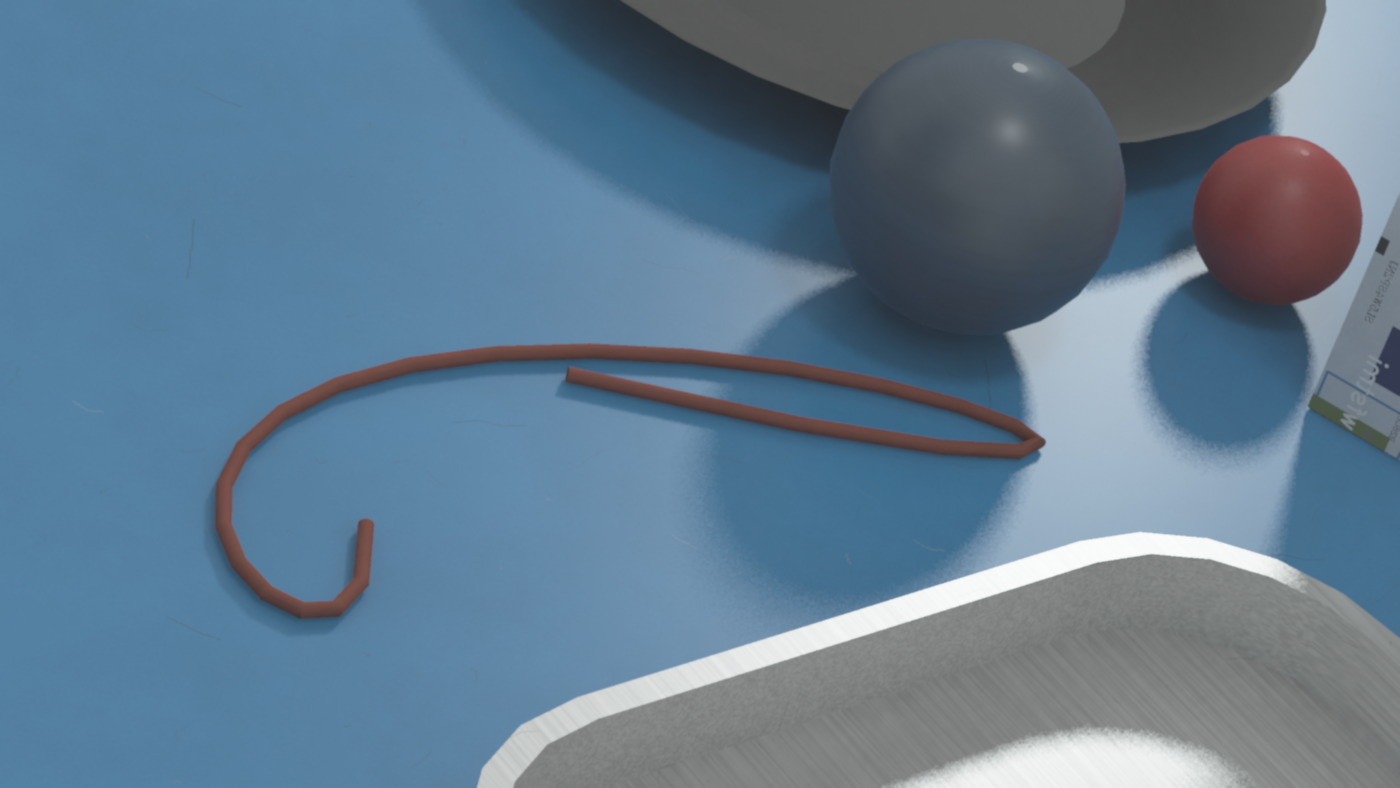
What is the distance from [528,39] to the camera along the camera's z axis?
1123 millimetres

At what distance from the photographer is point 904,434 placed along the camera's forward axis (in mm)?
1034

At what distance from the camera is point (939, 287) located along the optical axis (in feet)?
3.412

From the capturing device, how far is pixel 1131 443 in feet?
3.473

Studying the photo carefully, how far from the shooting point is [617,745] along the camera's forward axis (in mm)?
913

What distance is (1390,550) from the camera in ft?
3.452

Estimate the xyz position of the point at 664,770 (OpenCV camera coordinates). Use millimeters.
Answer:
(-7, 74, 929)

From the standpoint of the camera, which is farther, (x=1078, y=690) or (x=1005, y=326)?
(x=1005, y=326)

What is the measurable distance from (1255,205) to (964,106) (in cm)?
9.2

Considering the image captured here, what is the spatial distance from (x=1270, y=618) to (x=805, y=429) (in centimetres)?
11.0

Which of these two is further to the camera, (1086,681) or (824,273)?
(824,273)

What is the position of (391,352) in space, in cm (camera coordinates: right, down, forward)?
(-6.6, -0.9, 101.5)

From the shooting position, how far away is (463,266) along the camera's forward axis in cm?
104.6

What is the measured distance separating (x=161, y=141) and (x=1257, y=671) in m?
0.270

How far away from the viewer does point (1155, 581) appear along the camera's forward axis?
0.993m

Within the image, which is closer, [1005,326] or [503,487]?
[503,487]

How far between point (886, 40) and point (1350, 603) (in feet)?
0.748

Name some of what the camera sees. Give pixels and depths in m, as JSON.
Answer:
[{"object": "ball", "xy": [977, 186], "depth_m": 1.028}]
